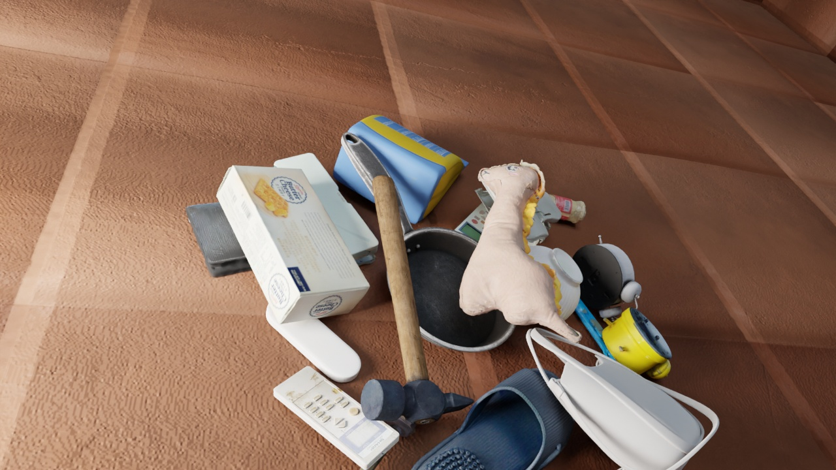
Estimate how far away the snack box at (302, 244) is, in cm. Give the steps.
Edges: (244, 166), (330, 316)
Real size ~ 21.4 cm
Size in the image = sqrt((330 - 244)**2 + (316 - 166)**2) = 173 px
Focal length ~ 600 px
Distance = focal length * real size / size in the image = 600 * 21.4 / 173 = 74.2 cm
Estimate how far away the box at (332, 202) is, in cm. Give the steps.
Edges: (287, 157), (374, 259)
Real size ~ 18.7 cm
Size in the image = sqrt((374 - 287)**2 + (259 - 157)**2) = 134 px
Distance = focal length * real size / size in the image = 600 * 18.7 / 134 = 83.7 cm
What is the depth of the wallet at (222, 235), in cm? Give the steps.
Edges: (203, 203), (231, 274)
Real size ~ 9.7 cm
Size in the image = sqrt((231 - 203)**2 + (274 - 203)**2) = 76 px
Distance = focal length * real size / size in the image = 600 * 9.7 / 76 = 76.6 cm
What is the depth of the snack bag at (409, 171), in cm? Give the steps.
Edges: (347, 130), (451, 185)
Real size ~ 18.6 cm
Size in the image = sqrt((451 - 347)**2 + (185 - 130)**2) = 118 px
Distance = focal length * real size / size in the image = 600 * 18.6 / 118 = 94.6 cm
